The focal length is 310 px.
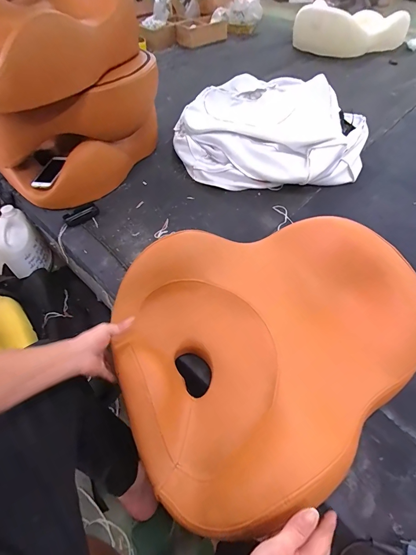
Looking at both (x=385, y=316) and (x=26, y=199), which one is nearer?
(x=385, y=316)

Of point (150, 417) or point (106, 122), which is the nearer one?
point (150, 417)

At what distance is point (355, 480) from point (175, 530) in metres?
0.461

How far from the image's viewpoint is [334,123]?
1.149 metres

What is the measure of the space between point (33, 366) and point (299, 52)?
7.594ft

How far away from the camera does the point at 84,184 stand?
109.1 centimetres

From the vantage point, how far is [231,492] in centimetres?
46.7

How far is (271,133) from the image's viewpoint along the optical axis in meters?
1.142

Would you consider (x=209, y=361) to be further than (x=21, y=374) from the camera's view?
Yes

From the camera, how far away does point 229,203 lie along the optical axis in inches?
39.93

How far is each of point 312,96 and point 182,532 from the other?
57.89 inches

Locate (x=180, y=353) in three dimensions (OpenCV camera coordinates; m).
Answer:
(-0.062, 0.169, 0.686)

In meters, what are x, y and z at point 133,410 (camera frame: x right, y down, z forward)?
(-0.139, 0.251, 0.583)

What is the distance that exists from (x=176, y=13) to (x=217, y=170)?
71.58 inches

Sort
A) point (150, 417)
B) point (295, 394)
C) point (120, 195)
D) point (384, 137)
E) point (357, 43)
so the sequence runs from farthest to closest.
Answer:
point (357, 43)
point (384, 137)
point (120, 195)
point (150, 417)
point (295, 394)

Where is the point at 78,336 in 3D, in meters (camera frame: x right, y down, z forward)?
(-0.241, 0.111, 0.580)

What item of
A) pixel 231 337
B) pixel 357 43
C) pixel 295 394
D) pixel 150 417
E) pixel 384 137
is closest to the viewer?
pixel 295 394

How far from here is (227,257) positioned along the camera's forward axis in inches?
26.81

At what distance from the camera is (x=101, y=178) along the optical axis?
44.09 inches

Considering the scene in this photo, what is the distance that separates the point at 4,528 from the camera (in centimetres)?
40.9

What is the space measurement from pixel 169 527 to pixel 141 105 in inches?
47.77

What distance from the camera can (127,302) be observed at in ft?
2.315

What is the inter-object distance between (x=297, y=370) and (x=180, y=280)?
1.010ft
